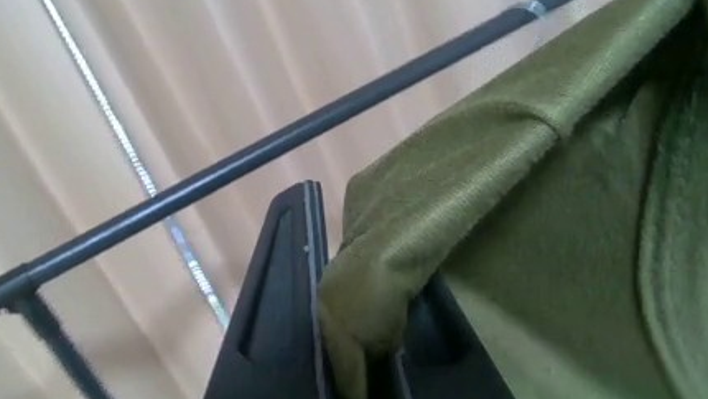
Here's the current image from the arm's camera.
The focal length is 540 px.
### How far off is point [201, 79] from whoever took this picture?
Estimated at 629 mm.

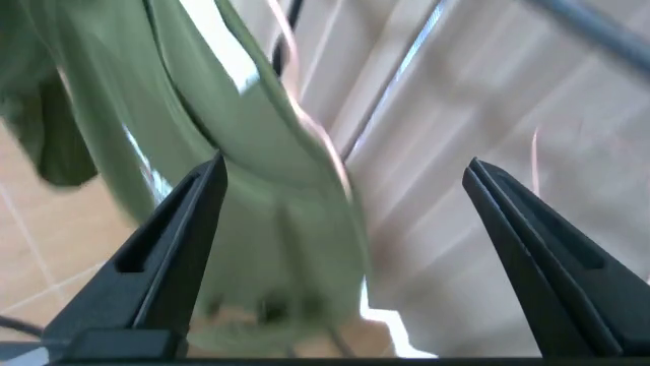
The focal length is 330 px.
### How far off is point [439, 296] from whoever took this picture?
Estimated at 944 mm.

